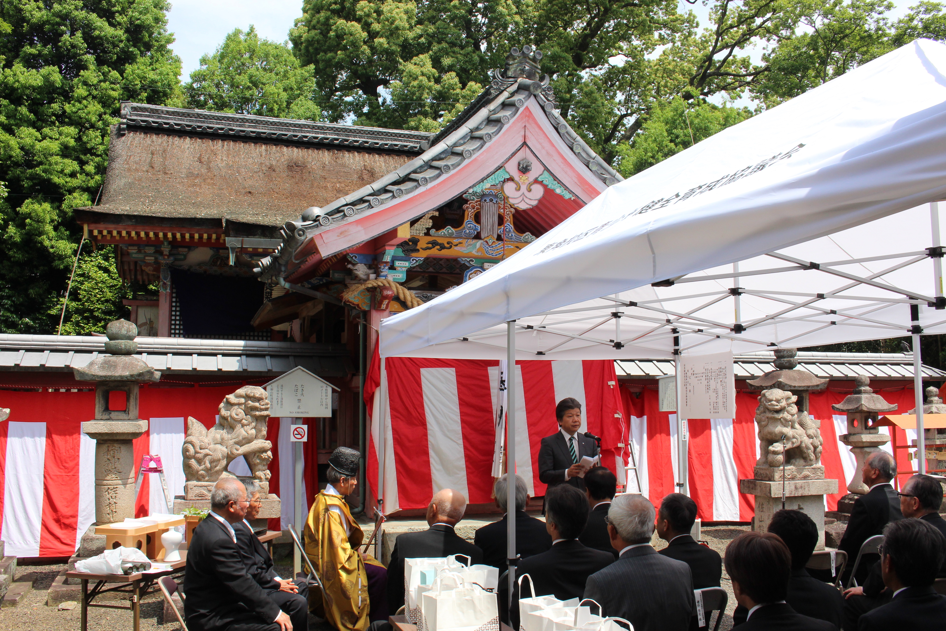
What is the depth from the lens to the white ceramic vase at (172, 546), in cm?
547.3
